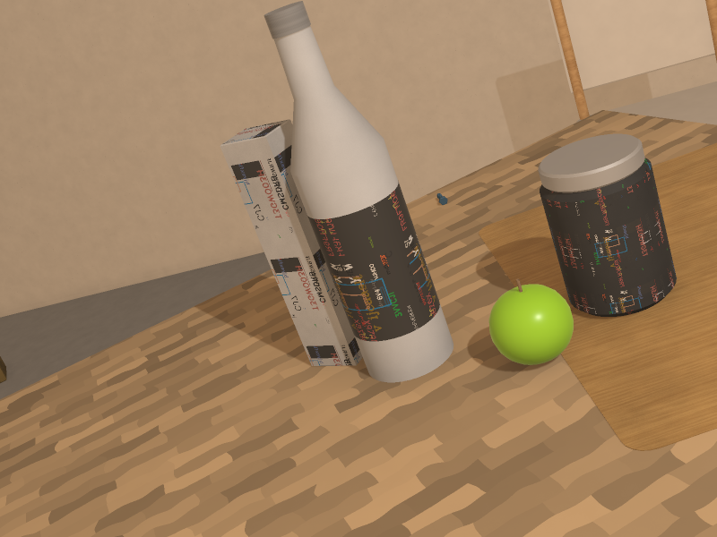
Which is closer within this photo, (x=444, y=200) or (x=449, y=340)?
(x=449, y=340)

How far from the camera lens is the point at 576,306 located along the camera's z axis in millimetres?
707

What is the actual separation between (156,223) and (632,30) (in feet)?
7.394

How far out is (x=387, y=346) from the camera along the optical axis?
0.699 m

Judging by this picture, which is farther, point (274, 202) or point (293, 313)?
point (293, 313)

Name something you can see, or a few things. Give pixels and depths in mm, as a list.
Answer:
- bottle (358, 215): 654 mm
- box (290, 242): 724 mm

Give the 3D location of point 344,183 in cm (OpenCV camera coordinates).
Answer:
(-1.0, -6.2, 64.5)

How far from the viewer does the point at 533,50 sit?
10.609 ft

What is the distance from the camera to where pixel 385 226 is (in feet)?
2.178

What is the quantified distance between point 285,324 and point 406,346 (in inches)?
8.73

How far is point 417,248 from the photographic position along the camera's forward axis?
69.2cm

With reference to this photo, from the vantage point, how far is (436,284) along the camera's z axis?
0.855 m

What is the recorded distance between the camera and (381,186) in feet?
2.154

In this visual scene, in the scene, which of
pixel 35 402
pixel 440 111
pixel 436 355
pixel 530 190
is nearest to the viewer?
pixel 436 355

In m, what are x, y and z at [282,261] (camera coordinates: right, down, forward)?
(-0.064, -0.006, 0.739)

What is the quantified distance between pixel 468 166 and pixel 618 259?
285.7 cm

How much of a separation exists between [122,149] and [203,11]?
0.721 m

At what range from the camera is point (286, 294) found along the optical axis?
0.757m
